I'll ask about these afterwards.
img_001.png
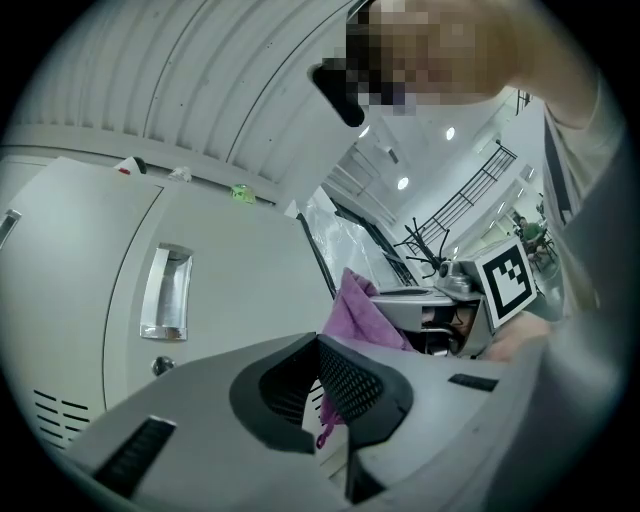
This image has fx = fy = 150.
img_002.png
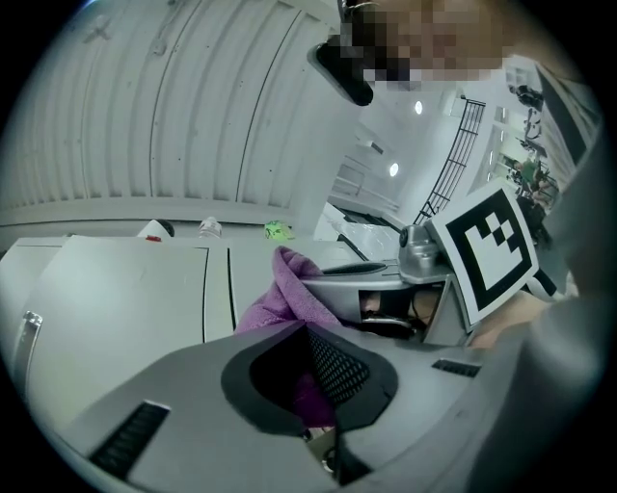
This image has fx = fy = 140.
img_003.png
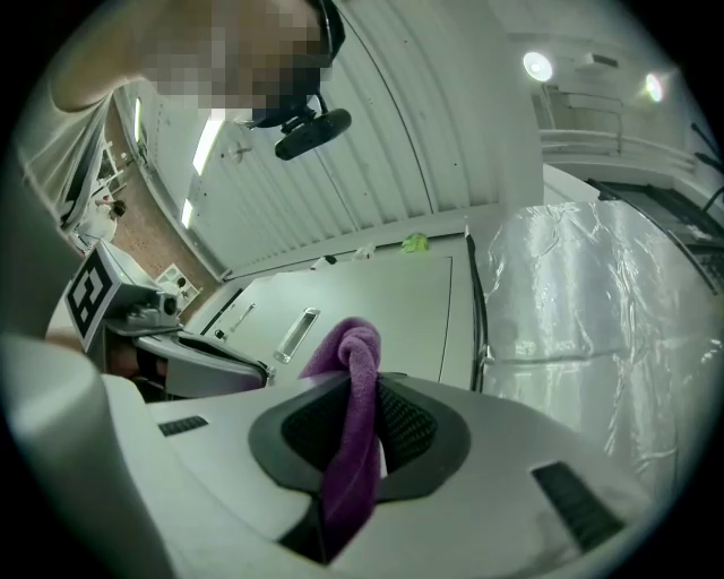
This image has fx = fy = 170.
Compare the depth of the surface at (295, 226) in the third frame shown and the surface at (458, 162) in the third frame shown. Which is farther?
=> the surface at (295, 226) in the third frame shown
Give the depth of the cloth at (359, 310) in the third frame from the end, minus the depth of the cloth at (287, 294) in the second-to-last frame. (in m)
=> 0.03 metres
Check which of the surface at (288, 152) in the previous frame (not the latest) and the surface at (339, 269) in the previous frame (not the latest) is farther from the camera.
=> the surface at (288, 152) in the previous frame (not the latest)
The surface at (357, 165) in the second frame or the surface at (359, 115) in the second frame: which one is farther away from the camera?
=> the surface at (357, 165) in the second frame
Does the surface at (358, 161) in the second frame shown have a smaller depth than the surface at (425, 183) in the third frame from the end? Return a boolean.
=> true
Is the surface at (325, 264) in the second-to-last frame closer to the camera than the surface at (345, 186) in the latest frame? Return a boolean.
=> true
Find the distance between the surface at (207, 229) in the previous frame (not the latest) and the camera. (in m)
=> 0.32 metres
